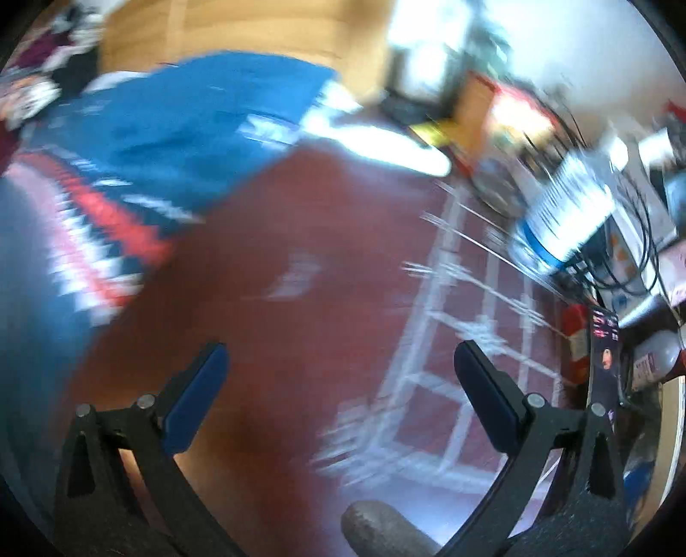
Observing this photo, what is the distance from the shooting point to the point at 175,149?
25.0 centimetres

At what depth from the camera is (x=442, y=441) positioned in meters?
0.15

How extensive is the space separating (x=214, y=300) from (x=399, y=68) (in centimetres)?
55.7

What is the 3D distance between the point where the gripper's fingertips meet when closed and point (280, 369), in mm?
56

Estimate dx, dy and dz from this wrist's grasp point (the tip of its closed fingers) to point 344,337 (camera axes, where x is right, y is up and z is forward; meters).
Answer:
(0.001, -0.004, 0.054)

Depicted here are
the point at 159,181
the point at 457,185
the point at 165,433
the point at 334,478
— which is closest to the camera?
the point at 165,433

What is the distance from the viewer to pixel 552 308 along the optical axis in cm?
24.1

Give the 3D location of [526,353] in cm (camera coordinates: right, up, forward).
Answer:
(17.6, -7.1, 20.3)

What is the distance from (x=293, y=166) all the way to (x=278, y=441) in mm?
265

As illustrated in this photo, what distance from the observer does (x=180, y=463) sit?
11.2cm

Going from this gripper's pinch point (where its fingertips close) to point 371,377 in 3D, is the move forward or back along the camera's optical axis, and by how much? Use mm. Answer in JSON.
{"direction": "forward", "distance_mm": 41}

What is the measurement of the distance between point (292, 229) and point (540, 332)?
27.1 cm

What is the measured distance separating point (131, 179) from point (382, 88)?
49.8 cm

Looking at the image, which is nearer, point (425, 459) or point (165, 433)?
point (165, 433)

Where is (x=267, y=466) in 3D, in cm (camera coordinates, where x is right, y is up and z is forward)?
(-4.4, -11.1, 12.5)

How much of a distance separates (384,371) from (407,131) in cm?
36.2

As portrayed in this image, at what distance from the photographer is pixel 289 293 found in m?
0.19

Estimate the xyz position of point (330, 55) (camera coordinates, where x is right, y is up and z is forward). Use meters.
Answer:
(-0.023, 0.462, 0.408)

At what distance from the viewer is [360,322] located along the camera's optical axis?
7.56 inches

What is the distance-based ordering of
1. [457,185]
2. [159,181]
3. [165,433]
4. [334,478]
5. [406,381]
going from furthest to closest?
[457,185]
[159,181]
[406,381]
[334,478]
[165,433]

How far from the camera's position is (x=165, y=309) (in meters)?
0.17

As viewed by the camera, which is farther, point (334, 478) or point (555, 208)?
point (555, 208)

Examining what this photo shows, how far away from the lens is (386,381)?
17.0 cm

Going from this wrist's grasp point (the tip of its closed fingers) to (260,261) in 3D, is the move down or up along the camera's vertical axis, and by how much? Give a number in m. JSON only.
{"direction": "up", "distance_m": 0.050}

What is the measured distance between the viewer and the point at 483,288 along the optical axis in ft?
0.77

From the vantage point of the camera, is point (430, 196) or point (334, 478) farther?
point (430, 196)

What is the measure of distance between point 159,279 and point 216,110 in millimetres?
218
